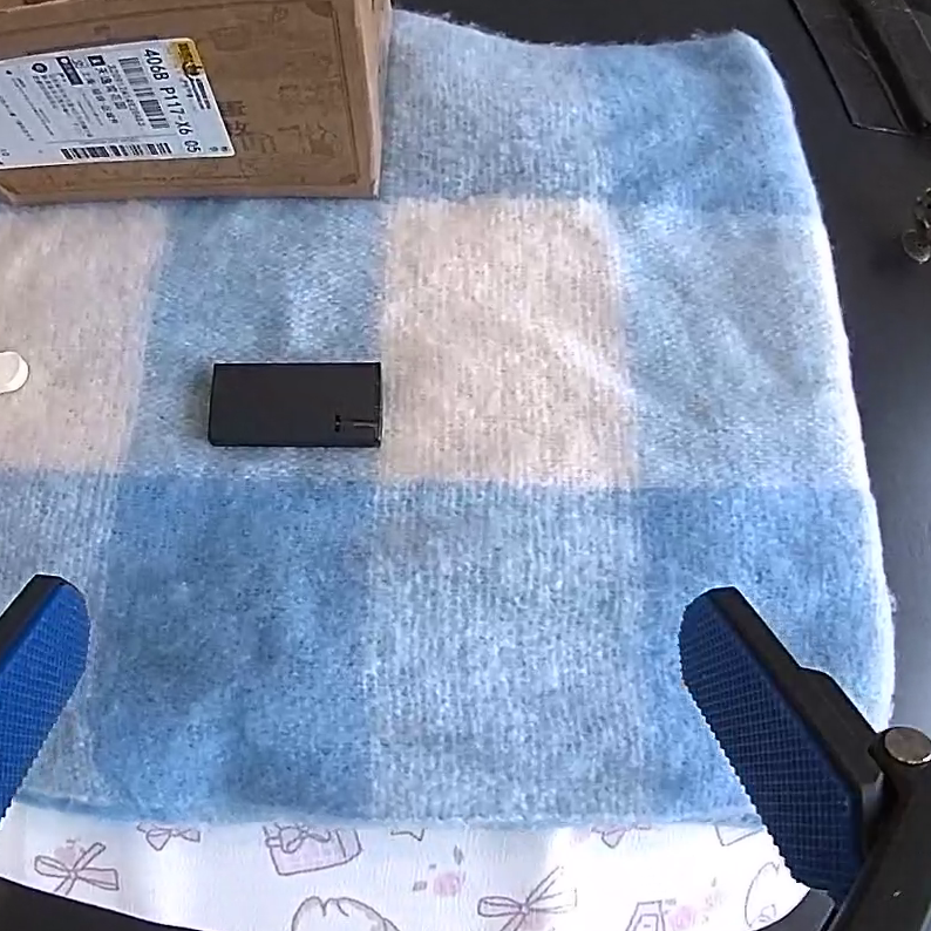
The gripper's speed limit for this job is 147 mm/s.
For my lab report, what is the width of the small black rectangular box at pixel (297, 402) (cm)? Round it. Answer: 3 centimetres
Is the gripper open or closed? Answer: It is open
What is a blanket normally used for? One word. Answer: Warmth
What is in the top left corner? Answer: A cardboard box
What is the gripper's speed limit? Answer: The gripper's speed limit is 147 mm/s.
